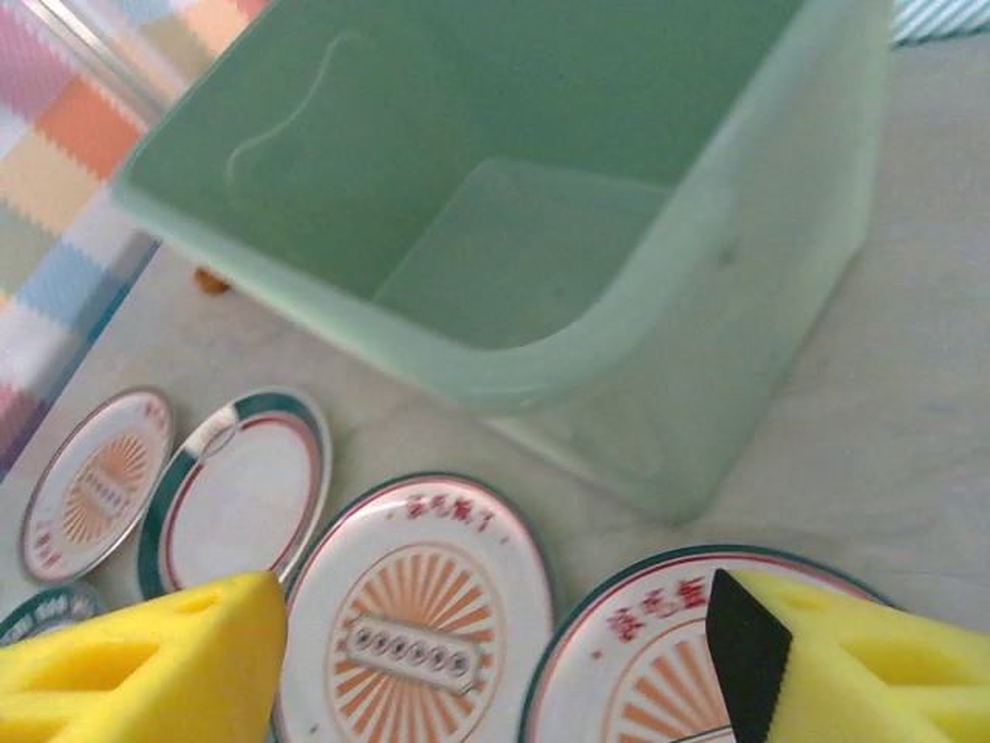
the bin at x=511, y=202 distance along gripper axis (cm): 41
